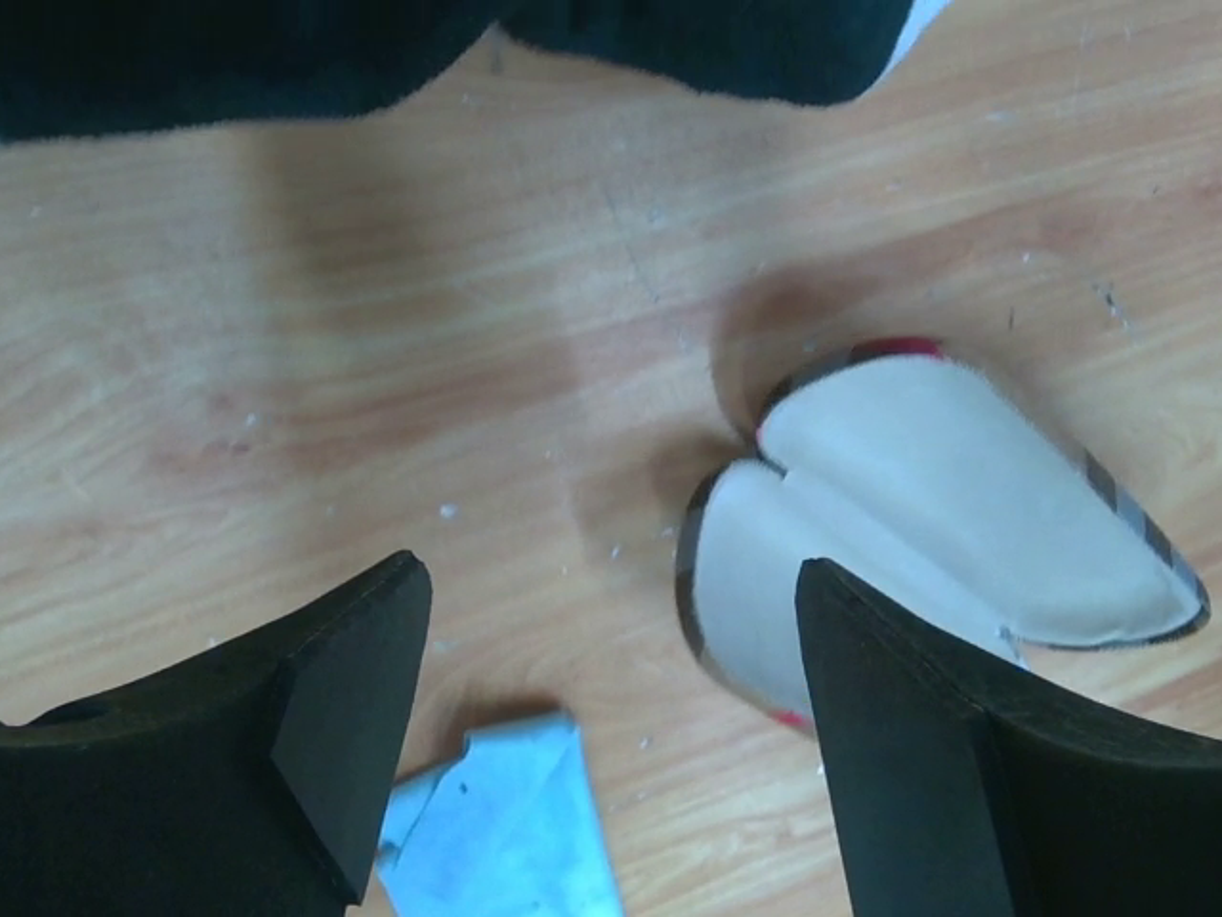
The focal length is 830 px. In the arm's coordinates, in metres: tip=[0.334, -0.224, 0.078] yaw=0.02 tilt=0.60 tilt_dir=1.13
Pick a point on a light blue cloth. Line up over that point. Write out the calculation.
Light blue cloth: pixel (493, 851)
Going straight down, the gripper lands at: (541, 454)
Error right in the picture ~ -0.017 m
Error up in the picture ~ -0.126 m
Picture right, in the arm's axes = (cos(yaw), sin(yaw)) = (cos(0.02), sin(0.02)) = (1.000, 0.020)
Picture up, in the arm's axes = (-sin(yaw), cos(yaw)) = (-0.020, 1.000)
Move = error right * picture right + error up * picture up = -0.017 * (1.000, 0.020) + (-0.126) * (-0.020, 1.000) = (-0.014, -0.126) m
New position = tip + move = (0.334, -0.224) + (-0.014, -0.126) = (0.320, -0.350) m
Distance to move = sqrt((-0.014)**2 + (-0.126)**2) = 0.127 m
Lined up already (within 0.02 m)? 0.127 >= 0.02, so no
